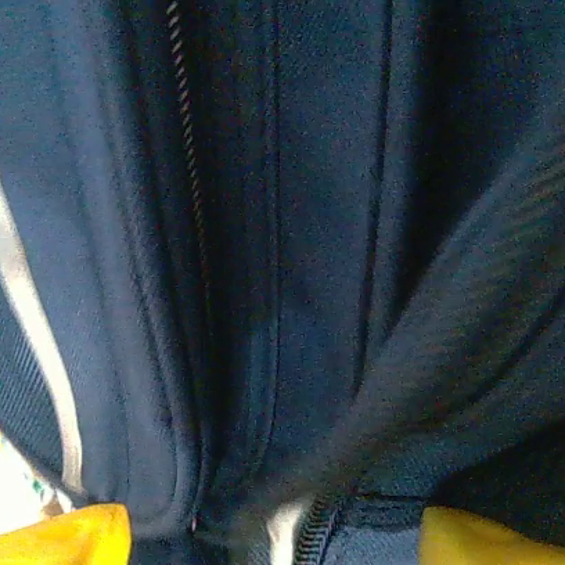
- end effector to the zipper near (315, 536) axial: 0.006 m
